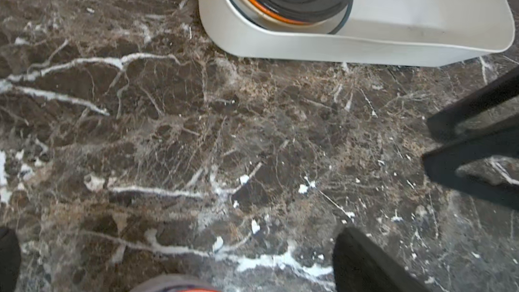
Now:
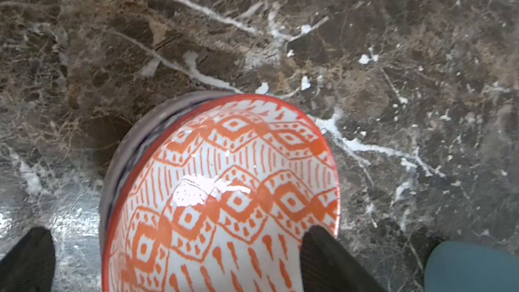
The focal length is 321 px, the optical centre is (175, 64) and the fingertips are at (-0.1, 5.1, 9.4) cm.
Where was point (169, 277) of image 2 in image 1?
out of view
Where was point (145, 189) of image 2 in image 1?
out of view
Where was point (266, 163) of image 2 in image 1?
out of view
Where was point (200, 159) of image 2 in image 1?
out of view
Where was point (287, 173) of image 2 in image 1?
out of view
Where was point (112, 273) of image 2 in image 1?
out of view
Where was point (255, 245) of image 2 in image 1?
out of view
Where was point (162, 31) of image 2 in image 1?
[124, 219]
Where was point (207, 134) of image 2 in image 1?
out of view
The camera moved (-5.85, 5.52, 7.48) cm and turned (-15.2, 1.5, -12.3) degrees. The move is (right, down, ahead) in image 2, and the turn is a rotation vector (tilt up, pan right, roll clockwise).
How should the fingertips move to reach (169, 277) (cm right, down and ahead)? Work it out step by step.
Same point in image 1: out of view, so can't triangulate
Estimated depth ≈ 15.4 cm
Right of the camera ≈ -0.3 cm
Down from the camera ≈ 9.6 cm
From the fingertips = (right, down, depth) − fingertips = (-0.3, 9.6, 15.4) − (-0.1, 5.1, 9.4) = (-0.2, 4.5, 6.0) cm
Between the fingers? no
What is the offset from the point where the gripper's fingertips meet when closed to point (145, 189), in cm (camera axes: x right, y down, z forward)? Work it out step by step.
Same point in image 1: out of view, so can't triangulate
Estimated depth ≈ 14.5 cm
Right of the camera ≈ -1.3 cm
Down from the camera ≈ 5.3 cm
From the fingertips = (right, down, depth) − fingertips = (-1.3, 5.3, 14.5) − (-0.1, 5.1, 9.4) = (-1.2, 0.2, 5.1) cm
Between the fingers? no
